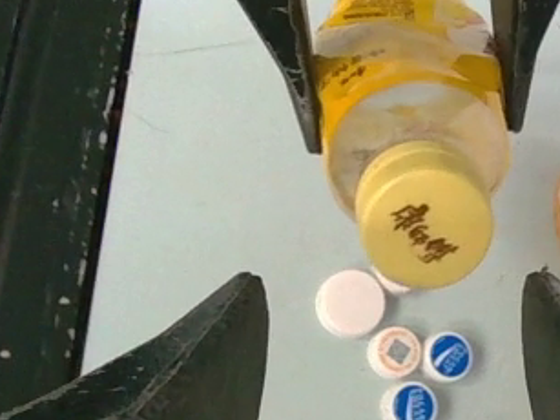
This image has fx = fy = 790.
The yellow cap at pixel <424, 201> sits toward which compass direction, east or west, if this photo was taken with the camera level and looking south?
west

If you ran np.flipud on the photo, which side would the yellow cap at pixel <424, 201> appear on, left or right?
right

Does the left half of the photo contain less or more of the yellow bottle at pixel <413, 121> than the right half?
less

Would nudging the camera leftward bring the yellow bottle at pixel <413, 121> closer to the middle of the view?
no

